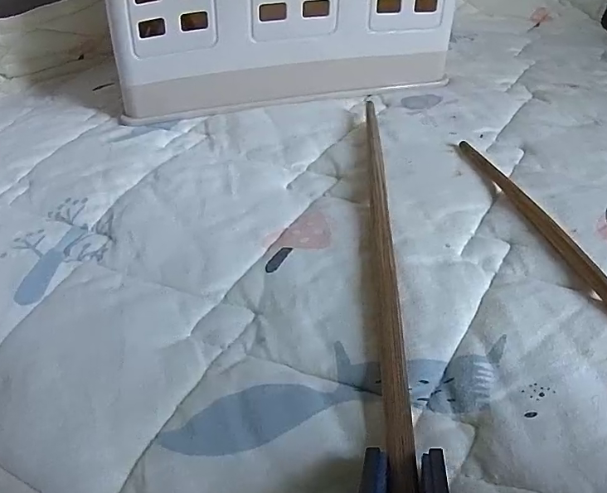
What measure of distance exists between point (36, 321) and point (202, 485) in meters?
0.091

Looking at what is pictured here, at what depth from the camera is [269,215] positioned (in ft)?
0.648

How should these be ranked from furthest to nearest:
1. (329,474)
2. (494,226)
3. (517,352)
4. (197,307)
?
(494,226) → (197,307) → (517,352) → (329,474)

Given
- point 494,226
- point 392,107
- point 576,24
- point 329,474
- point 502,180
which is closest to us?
point 329,474

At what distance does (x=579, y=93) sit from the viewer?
290 millimetres

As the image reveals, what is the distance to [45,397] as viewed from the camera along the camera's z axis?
0.141 m

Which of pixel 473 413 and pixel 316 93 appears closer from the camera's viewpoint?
pixel 473 413

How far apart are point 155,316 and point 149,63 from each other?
0.152 m

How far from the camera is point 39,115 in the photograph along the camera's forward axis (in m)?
0.295

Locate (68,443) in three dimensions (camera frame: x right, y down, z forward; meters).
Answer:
(-0.070, 0.052, 0.129)

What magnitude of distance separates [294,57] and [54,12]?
19.8 cm

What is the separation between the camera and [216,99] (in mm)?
268

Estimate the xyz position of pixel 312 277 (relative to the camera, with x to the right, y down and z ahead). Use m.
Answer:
(0.003, 0.010, 0.170)

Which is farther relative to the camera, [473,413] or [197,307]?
[197,307]

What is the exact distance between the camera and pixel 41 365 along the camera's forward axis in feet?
0.491

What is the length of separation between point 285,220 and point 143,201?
0.064 m

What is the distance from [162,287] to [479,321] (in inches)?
4.18

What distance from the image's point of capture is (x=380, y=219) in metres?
0.186

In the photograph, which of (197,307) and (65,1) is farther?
(65,1)

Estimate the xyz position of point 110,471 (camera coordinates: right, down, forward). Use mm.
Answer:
(-55, 57, 122)

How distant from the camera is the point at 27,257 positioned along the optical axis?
19.0cm

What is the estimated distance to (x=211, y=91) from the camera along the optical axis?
0.265m

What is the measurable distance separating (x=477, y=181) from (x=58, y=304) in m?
0.174
